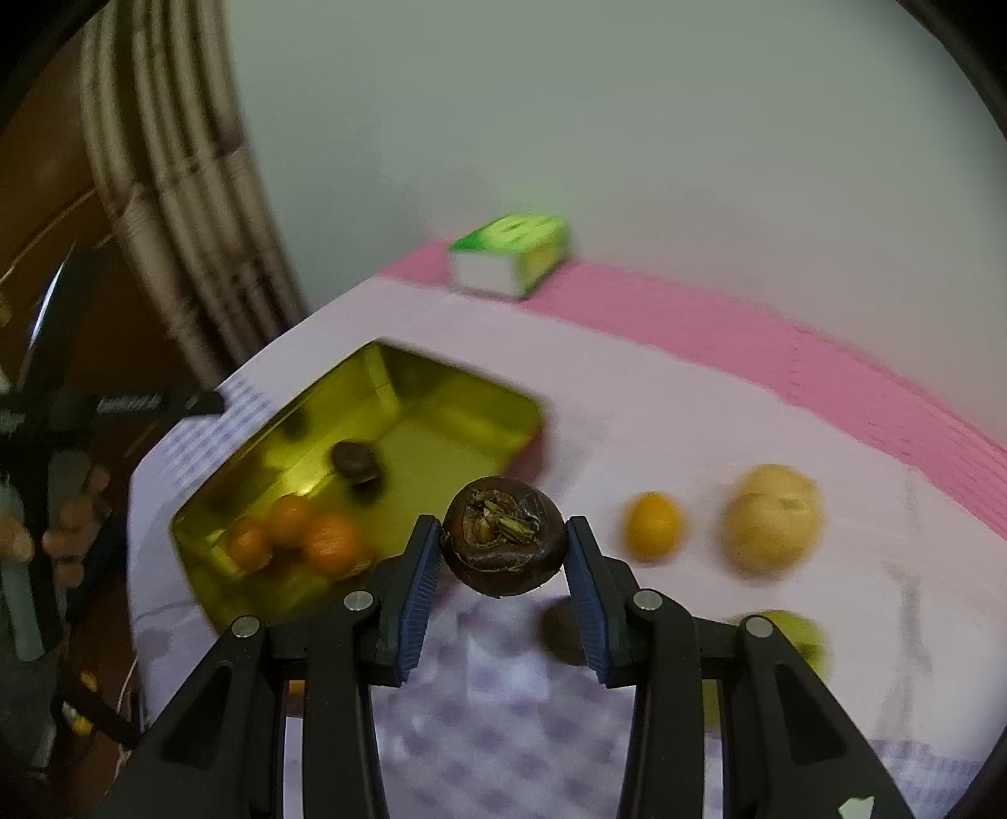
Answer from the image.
Prompt: Compare the depth of the green pear and the golden tin; which is closer to the camera?
Response: The green pear

Prompt: Do you know how wide the dark brown round fruit located at (502, 549) is? A rough figure will do.
Response: 4 centimetres

Prompt: How far is the pale yellow fruit located at (771, 520) away from the dark brown round fruit located at (502, 549)? A rough figure will do.
Response: 15 centimetres

